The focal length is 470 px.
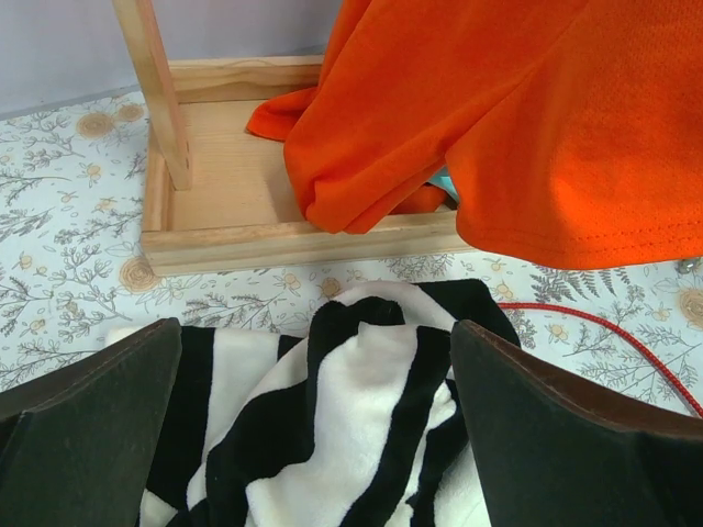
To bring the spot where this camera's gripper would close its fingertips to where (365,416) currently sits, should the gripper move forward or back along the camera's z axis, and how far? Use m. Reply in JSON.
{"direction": "forward", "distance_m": 0.120}

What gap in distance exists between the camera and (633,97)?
0.17 metres

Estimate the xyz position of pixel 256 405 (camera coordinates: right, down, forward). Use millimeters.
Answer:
(-66, 98, 320)

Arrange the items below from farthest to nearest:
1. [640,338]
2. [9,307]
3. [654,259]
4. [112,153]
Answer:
[112,153]
[640,338]
[9,307]
[654,259]

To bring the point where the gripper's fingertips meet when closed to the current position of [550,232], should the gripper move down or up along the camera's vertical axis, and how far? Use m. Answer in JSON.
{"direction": "up", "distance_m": 0.034}

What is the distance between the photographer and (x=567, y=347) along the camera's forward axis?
0.43m

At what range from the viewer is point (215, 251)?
40.4 centimetres

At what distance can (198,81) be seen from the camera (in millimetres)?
504

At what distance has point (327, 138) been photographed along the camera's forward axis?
0.38 m

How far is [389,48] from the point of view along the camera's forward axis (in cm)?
30.0

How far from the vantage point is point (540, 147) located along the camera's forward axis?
0.20 meters

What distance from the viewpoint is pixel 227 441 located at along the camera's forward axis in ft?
0.98

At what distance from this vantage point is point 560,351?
43.3 cm

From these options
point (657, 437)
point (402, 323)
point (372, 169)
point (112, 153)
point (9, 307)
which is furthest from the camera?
point (112, 153)

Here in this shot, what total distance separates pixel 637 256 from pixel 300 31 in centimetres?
52.0

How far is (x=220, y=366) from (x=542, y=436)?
12.71 inches

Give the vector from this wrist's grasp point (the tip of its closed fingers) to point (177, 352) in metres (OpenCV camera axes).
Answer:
(-0.043, 0.008, -0.005)

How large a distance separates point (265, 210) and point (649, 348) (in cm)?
38.2

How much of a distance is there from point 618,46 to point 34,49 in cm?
54.4

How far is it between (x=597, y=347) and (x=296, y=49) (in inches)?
19.33

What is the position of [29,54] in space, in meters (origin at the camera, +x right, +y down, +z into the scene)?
(-0.339, -0.220, 0.473)

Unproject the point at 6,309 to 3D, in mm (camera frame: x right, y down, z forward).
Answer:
(-300, 39, 388)

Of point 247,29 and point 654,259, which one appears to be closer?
point 654,259

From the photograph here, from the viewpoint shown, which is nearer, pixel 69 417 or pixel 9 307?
pixel 69 417

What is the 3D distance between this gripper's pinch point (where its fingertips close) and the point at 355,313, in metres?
0.18

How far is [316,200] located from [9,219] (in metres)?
0.31

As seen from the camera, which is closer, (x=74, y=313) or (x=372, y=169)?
(x=372, y=169)
